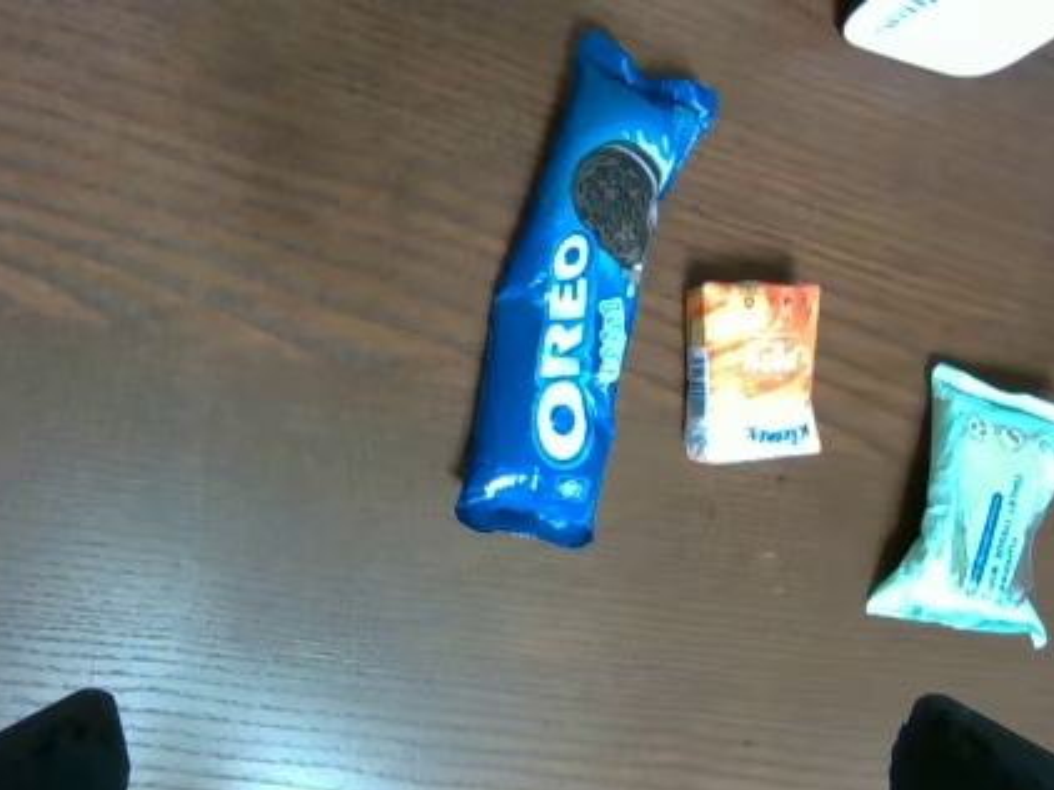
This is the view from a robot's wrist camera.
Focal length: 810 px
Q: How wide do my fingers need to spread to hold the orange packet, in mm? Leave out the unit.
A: 52
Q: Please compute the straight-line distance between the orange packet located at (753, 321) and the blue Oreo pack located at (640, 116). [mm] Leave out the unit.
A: 92
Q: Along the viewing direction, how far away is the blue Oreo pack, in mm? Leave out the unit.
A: 312
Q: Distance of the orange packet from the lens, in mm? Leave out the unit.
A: 331
